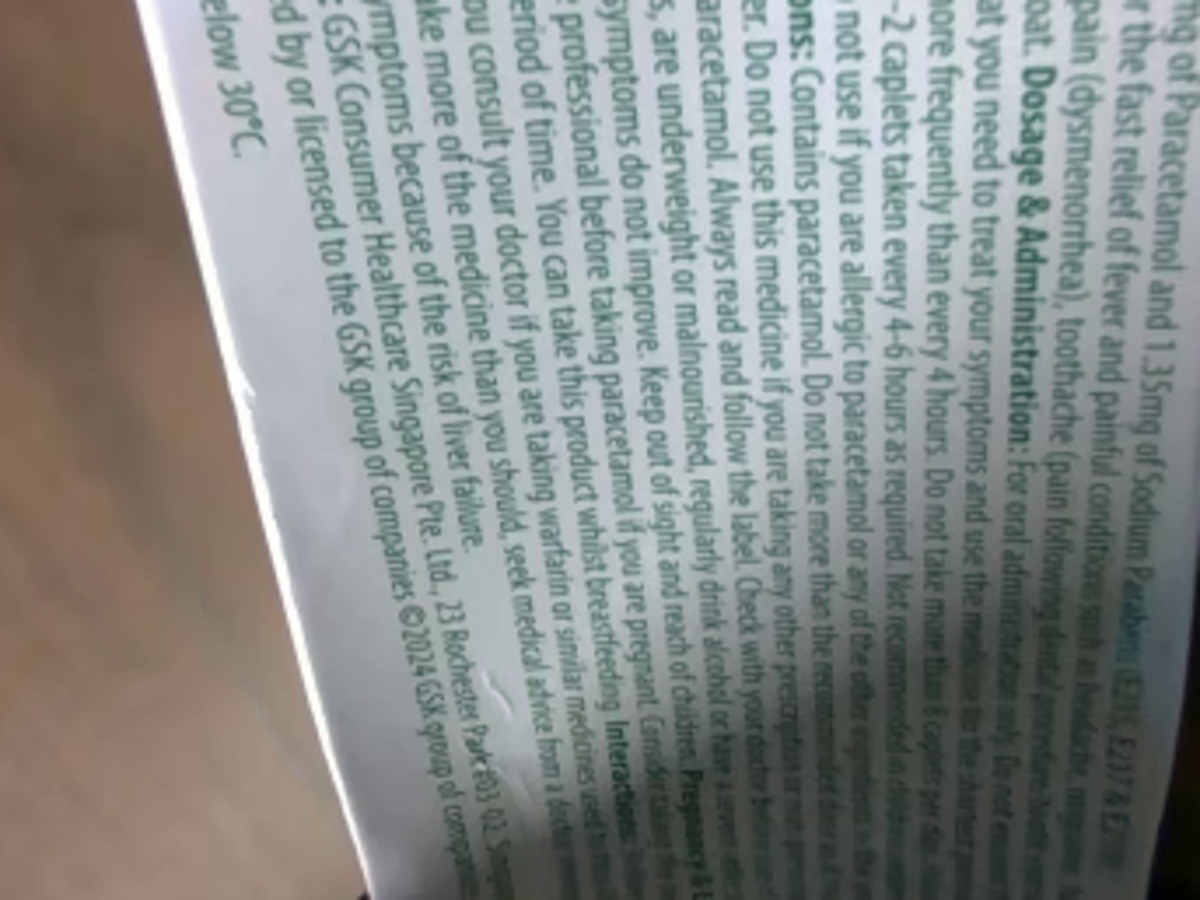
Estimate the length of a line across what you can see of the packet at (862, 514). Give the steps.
Real span ~ 5.5 cm
Edges: (264, 514), (1198, 514)
Apparent span = 1198 - 264 = 934 px
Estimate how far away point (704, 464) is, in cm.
6.5
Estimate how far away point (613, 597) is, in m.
0.068
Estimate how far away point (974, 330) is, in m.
0.062
